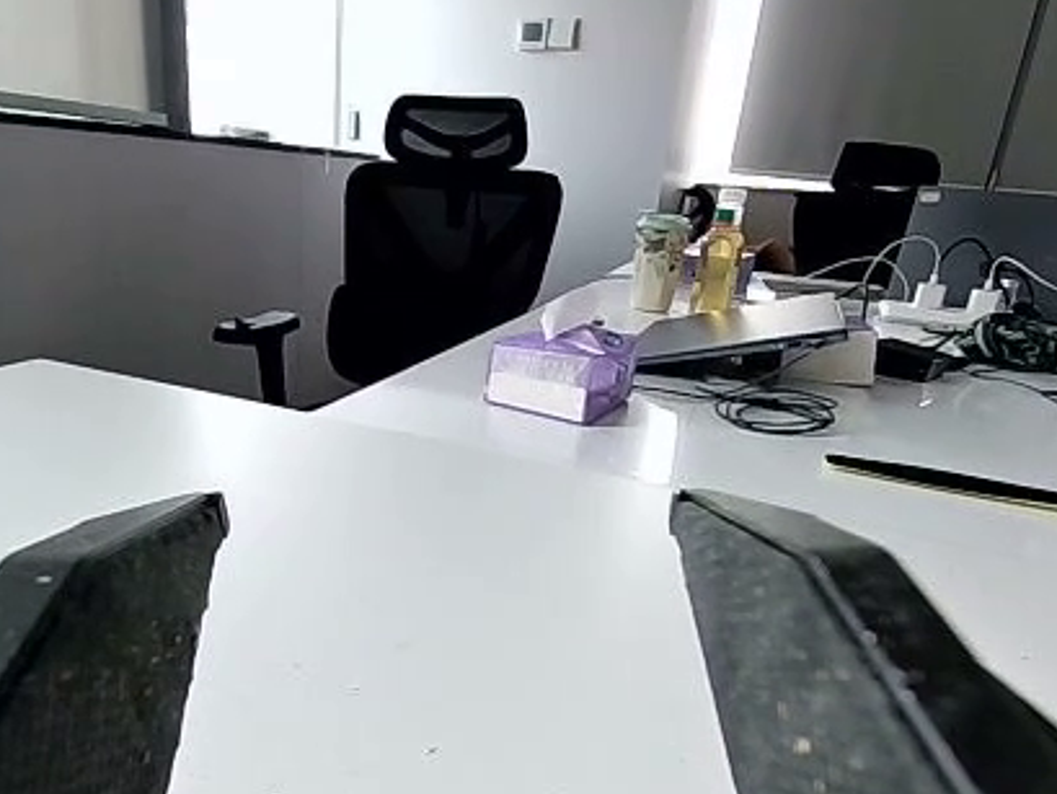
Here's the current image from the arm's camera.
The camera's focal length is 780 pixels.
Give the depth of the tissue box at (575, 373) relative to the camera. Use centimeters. 63.7 cm.
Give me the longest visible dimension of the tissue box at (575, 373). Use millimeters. 125 mm.
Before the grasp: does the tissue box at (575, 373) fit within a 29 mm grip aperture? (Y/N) N.
